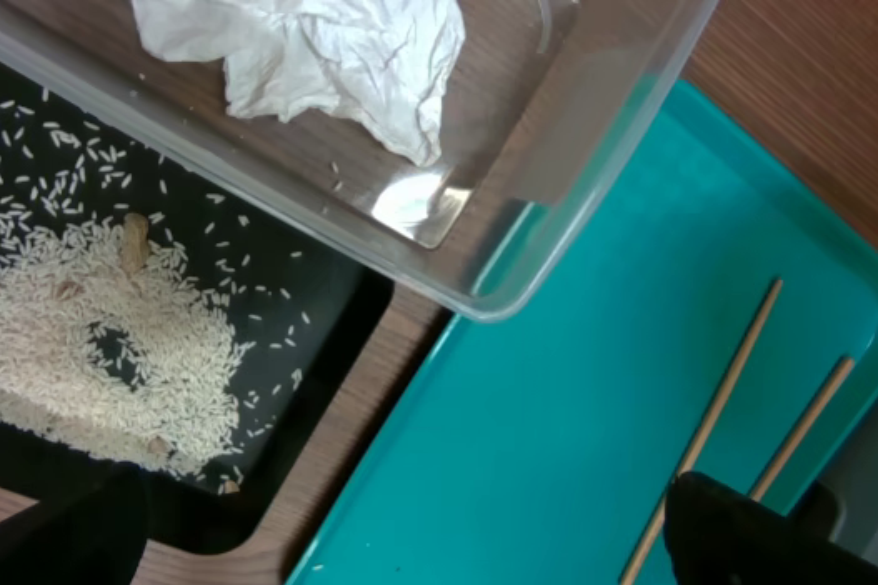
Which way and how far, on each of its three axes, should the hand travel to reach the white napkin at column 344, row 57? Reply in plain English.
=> I can touch the white napkin at column 344, row 57 with my fingertips by moving 3.2 centimeters to the left, 6.4 centimeters up and 21.6 centimeters forward.
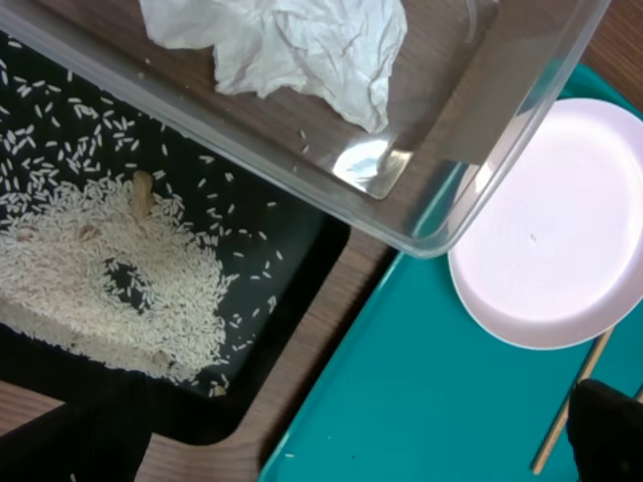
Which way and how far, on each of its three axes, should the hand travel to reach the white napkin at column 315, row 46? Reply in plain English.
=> I can touch the white napkin at column 315, row 46 with my fingertips by moving 2.8 centimeters to the left, 6.4 centimeters up and 21.7 centimeters forward.
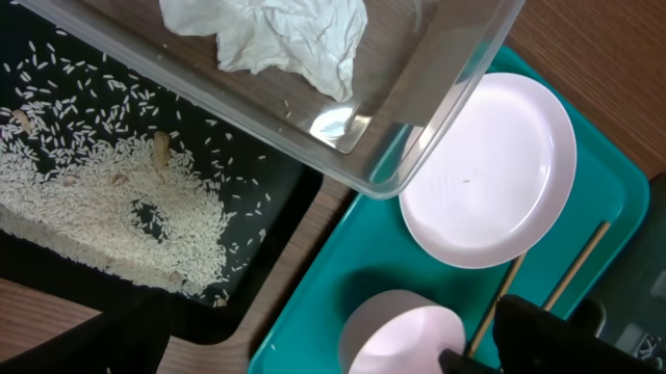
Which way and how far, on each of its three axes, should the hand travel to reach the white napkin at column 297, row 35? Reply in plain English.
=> I can touch the white napkin at column 297, row 35 with my fingertips by moving 2.8 centimeters to the left, 6.4 centimeters up and 21.7 centimeters forward.
